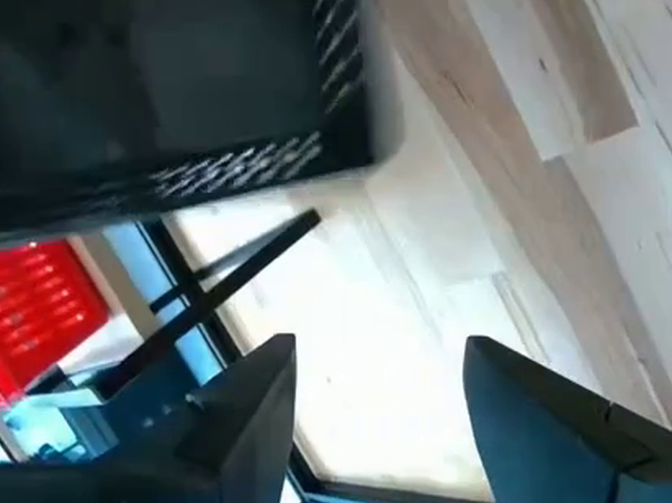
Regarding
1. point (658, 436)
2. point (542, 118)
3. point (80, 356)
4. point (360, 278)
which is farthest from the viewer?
point (360, 278)

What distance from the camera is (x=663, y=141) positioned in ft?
0.705

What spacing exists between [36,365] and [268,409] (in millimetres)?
217

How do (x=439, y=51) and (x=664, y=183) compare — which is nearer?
(x=664, y=183)

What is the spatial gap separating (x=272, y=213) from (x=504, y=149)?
0.635 ft

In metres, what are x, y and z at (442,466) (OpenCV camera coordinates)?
(0.082, 0.167, 0.402)

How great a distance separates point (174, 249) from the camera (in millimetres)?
521

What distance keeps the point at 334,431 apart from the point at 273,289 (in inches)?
5.88

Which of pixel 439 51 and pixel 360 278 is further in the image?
pixel 360 278

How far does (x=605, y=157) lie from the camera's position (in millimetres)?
232

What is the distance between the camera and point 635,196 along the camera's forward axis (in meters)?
0.231

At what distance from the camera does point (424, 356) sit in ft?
1.191

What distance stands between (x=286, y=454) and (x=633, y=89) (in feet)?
0.674

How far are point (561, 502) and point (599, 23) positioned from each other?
0.671 feet

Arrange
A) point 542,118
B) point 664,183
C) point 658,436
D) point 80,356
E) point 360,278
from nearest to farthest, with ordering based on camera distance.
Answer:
point 658,436, point 664,183, point 542,118, point 80,356, point 360,278

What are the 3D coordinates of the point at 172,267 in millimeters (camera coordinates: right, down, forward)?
(-158, 15, 513)

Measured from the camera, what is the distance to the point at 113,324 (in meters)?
0.282

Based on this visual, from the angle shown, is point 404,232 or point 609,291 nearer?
point 609,291

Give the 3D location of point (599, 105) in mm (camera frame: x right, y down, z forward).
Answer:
(112, -62, 225)

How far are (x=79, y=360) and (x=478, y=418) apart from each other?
0.922 feet

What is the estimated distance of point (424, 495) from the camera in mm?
433

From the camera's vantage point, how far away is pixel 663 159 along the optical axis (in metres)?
0.218

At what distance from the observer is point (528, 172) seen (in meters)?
0.258
